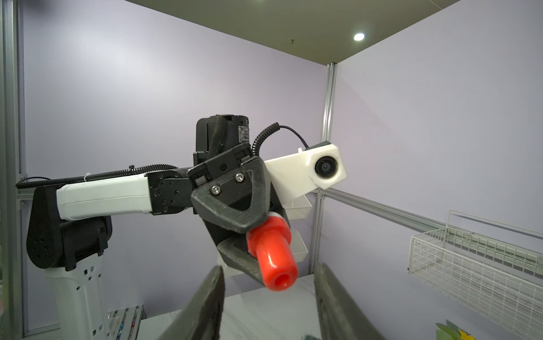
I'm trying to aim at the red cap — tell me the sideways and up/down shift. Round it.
The offset is 0 centimeters left and 1 centimeter up.
